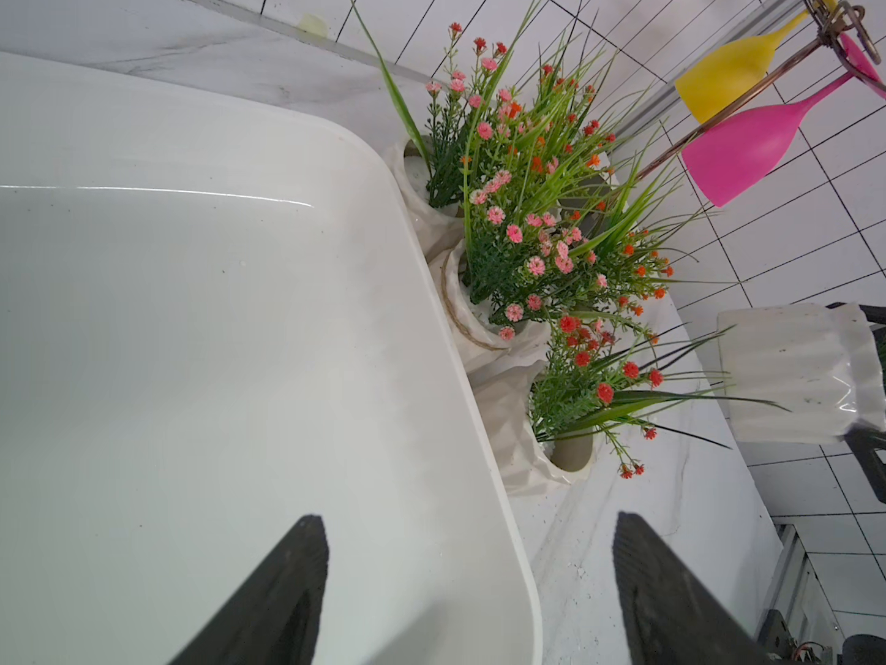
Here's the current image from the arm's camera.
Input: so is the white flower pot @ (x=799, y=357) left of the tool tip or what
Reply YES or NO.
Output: NO
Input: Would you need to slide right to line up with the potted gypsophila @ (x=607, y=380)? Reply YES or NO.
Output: YES
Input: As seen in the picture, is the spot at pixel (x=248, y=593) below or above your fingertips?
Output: below
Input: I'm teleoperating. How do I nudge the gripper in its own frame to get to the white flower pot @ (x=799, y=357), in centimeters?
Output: 21.3 cm right, 6.0 cm down, 15.3 cm forward
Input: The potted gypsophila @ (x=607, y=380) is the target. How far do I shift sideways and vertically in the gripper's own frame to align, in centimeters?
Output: 8.9 cm right, 6.5 cm down
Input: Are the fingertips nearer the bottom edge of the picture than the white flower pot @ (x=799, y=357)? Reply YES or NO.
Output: YES
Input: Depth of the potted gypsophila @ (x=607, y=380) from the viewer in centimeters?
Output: 24.8 cm
